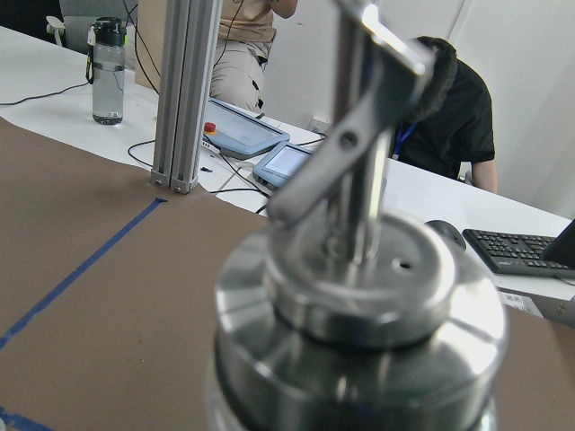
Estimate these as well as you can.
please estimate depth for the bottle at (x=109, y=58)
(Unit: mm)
around 939mm
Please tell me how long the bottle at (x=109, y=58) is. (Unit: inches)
around 9.5in
